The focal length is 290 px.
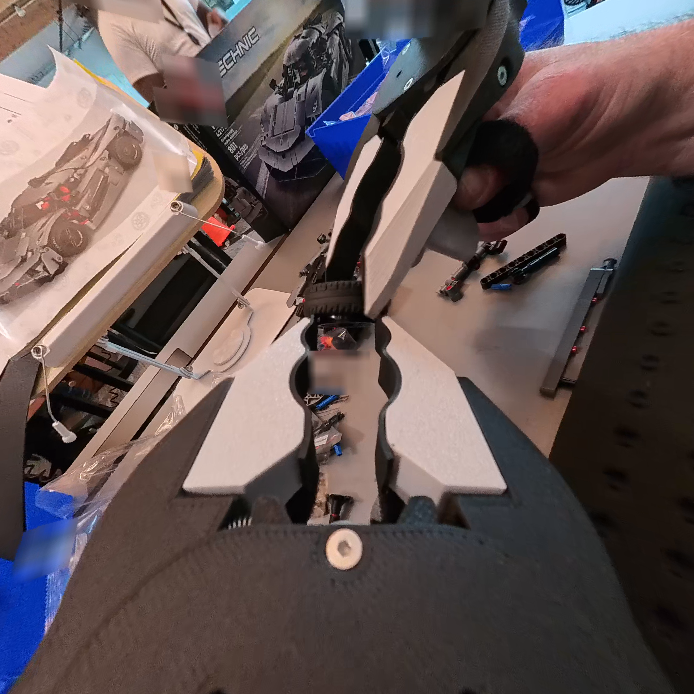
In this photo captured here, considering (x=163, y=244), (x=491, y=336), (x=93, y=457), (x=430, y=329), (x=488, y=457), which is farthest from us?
(x=93, y=457)

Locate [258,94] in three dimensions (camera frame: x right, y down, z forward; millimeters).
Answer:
(-146, -416, 481)

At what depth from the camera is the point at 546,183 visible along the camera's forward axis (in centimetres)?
17.1

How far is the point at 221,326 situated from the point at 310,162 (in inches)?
14.30

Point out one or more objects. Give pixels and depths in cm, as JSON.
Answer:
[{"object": "black beam", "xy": [523, 261], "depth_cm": 24.2}, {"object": "box", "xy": [285, 94], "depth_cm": 50.8}, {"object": "table", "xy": [488, 338], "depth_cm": 23.2}]

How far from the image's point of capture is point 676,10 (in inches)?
12.15

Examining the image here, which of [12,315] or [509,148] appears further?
[12,315]

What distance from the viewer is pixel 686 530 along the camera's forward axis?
4.64 inches

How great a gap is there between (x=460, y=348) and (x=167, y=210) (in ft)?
1.050

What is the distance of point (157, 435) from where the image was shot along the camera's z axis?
0.434 meters

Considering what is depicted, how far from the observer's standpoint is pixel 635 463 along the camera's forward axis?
0.136 meters

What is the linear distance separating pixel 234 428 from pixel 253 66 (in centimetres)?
62.2

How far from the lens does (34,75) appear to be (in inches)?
180.15

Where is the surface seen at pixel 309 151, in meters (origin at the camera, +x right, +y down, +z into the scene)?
(-0.072, -0.379, 0.564)

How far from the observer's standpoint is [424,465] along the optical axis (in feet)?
0.218

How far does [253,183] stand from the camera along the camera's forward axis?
20.05 inches

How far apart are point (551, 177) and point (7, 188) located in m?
0.478

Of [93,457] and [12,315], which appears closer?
[12,315]
